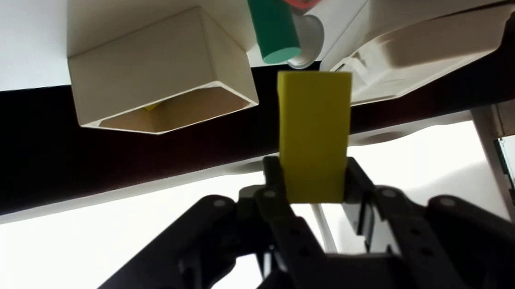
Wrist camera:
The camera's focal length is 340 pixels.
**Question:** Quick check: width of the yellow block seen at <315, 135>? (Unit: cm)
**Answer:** 3.0

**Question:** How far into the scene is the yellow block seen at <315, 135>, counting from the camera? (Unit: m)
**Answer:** 0.148

